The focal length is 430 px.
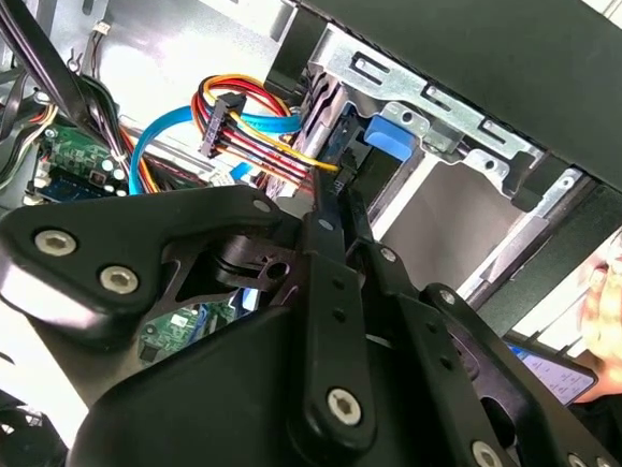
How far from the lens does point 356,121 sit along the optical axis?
0.15 metres

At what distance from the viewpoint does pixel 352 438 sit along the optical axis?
61 millimetres

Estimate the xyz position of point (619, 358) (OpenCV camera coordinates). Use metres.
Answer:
(0.280, 0.113, 0.392)

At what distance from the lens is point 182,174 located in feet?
1.03

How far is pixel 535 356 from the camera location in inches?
16.30

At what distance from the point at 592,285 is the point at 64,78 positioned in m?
0.42

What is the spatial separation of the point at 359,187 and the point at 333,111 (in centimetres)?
3.1

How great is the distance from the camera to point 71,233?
0.07 meters

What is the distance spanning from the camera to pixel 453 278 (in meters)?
0.21

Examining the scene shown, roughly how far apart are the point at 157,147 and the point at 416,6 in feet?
0.78

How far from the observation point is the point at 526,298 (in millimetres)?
164

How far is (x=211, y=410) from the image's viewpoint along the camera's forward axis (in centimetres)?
6.2

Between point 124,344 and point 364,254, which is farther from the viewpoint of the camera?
point 364,254

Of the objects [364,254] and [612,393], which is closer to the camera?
[364,254]

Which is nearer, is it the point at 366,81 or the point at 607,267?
the point at 366,81

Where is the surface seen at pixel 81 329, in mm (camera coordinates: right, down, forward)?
(-36, 15, 66)

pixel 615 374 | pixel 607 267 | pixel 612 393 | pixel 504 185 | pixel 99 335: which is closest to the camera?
pixel 99 335

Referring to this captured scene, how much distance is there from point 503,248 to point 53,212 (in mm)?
147

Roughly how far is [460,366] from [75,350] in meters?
0.07

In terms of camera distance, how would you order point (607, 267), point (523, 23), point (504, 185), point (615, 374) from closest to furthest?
point (523, 23)
point (504, 185)
point (607, 267)
point (615, 374)

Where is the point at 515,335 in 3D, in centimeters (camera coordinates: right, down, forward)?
(19.7, 9.9, 41.5)

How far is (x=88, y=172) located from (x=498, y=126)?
0.28m

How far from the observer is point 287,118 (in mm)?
195
